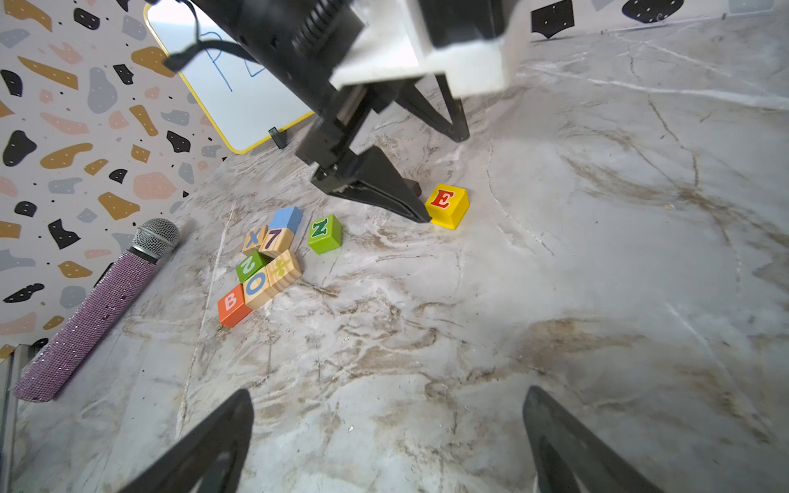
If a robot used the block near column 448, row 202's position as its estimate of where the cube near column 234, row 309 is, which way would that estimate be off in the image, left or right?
right
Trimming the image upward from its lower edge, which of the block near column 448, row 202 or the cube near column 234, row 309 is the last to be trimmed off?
the block
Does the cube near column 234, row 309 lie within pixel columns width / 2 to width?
no
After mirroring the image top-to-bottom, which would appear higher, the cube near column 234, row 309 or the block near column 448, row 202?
the cube
